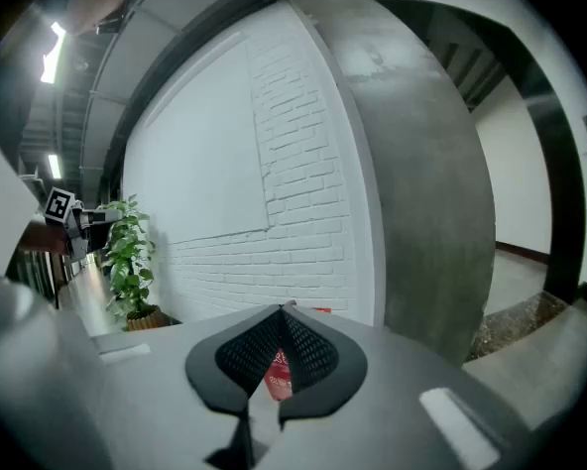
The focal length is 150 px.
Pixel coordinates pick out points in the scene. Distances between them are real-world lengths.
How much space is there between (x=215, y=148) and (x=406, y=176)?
2.865 ft

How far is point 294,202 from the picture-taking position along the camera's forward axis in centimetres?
61.0

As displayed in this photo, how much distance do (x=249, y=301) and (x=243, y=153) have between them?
73.1 cm

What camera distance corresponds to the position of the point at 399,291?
49.9cm

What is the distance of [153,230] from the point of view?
85.9 centimetres

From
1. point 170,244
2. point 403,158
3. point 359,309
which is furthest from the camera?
point 170,244

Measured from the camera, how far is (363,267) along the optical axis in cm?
55.8

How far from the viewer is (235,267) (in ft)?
2.299

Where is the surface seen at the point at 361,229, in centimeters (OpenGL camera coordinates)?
(25.9, 2.1, -54.6)

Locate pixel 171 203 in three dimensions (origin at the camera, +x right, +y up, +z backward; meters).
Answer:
(-0.782, 0.205, -0.781)

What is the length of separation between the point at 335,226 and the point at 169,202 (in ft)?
3.314

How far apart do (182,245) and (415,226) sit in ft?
3.829

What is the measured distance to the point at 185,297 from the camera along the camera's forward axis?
0.820m

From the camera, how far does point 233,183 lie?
2.158 feet

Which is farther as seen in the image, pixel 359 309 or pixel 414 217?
pixel 359 309

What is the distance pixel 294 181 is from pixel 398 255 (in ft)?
1.617

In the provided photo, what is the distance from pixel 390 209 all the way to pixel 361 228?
0.125 metres

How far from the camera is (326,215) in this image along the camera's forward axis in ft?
1.929

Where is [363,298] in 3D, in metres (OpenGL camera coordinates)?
(0.295, -0.266, -0.570)

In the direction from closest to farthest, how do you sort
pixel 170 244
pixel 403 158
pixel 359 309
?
pixel 403 158 → pixel 359 309 → pixel 170 244

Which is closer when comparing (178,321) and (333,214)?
(333,214)

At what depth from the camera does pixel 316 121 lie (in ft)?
1.820
